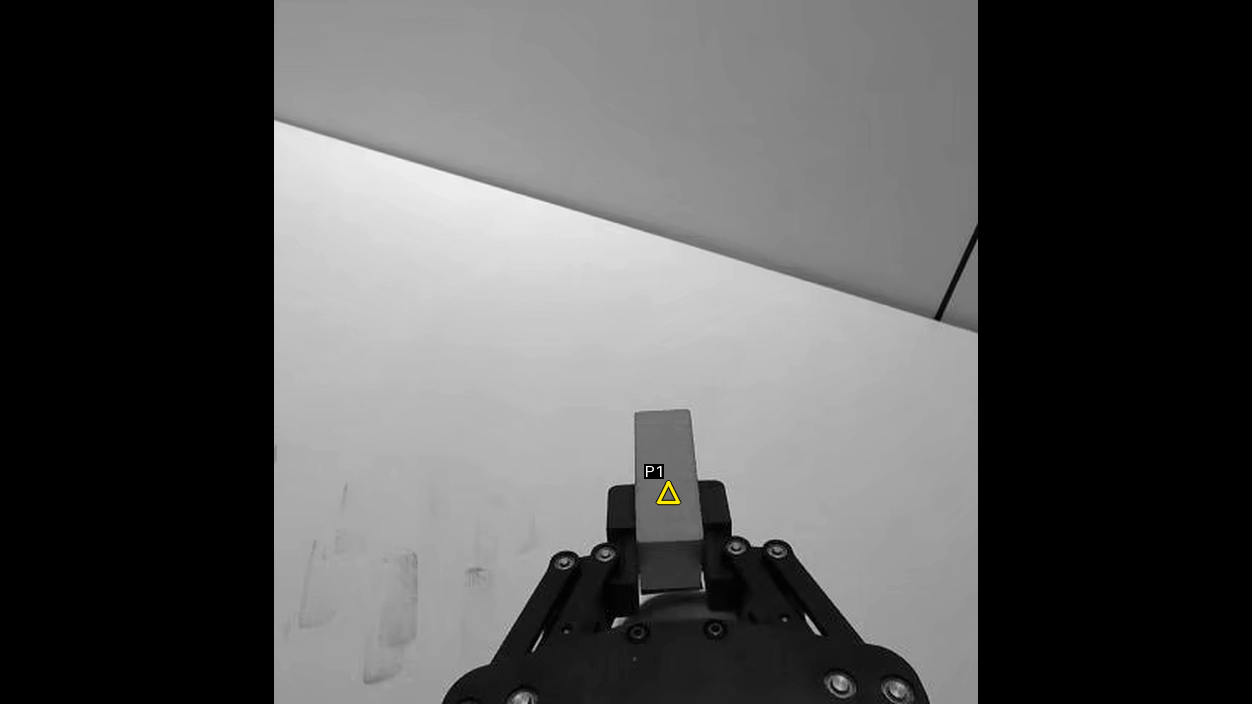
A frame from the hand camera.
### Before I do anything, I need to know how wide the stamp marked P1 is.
1.8 cm or so.

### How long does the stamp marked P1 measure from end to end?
Somewhere around 5.1 cm.

